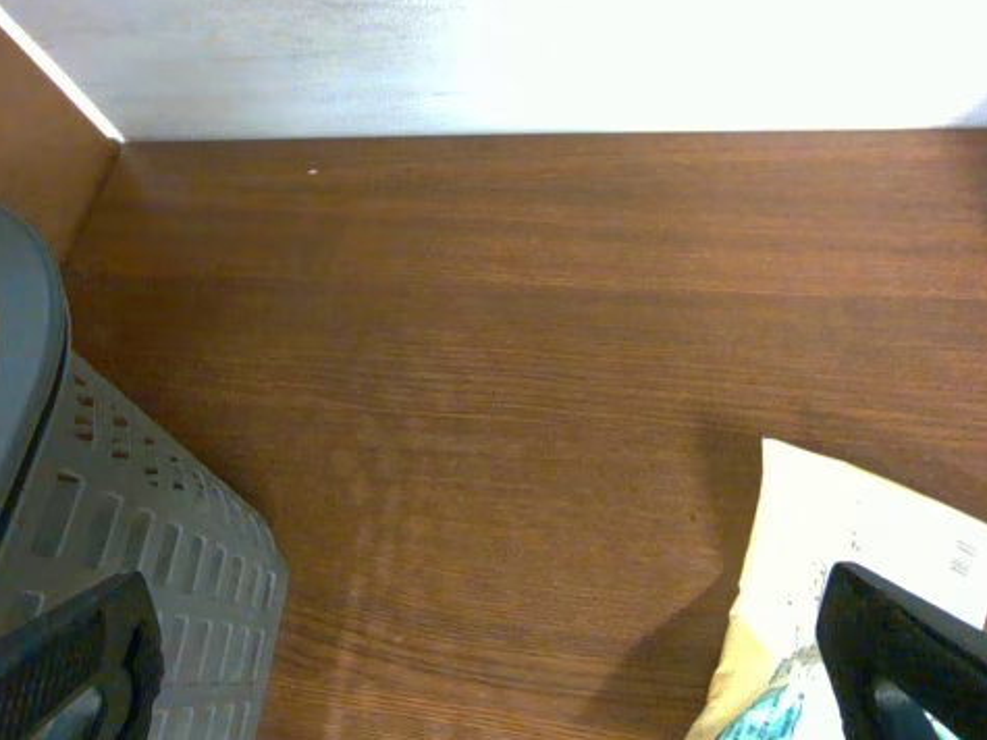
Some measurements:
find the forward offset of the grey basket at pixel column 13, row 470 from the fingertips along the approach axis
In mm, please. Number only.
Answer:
74
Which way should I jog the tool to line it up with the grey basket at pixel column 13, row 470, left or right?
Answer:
left
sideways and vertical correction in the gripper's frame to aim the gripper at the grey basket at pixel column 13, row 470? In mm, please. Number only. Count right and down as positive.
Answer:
-125, 29
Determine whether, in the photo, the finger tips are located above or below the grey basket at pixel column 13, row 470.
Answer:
below
